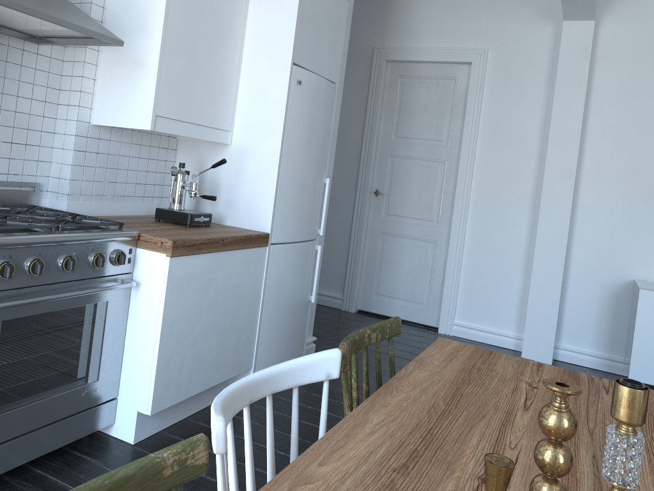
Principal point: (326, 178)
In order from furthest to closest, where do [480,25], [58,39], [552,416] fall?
[480,25]
[58,39]
[552,416]

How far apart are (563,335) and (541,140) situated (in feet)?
5.13

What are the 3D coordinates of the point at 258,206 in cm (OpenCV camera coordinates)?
(-38, 16, 308)

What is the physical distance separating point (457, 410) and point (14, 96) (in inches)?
90.1

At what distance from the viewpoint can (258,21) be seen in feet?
10.3

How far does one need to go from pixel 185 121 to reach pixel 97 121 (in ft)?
1.37

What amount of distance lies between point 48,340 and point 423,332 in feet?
11.1

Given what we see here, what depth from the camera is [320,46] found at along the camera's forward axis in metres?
3.32

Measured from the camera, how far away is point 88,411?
2.27m

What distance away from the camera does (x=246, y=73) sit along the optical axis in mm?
3158

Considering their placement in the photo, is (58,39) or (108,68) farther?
(108,68)

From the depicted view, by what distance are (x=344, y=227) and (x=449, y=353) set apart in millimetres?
3549

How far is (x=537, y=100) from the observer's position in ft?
15.2

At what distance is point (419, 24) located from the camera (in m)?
5.09

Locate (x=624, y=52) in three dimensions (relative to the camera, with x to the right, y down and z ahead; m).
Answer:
(2.31, -0.98, 4.38)

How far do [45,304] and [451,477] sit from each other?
161 centimetres

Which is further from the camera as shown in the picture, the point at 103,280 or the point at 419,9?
the point at 419,9

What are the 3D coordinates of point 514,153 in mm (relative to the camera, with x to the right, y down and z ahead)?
(1562, -210, 4687)

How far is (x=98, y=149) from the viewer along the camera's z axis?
2810mm

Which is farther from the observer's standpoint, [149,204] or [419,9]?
[419,9]

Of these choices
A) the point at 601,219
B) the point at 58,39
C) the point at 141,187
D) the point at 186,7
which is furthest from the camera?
the point at 601,219

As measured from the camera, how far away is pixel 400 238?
16.8 feet

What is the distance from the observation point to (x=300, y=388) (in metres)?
3.21
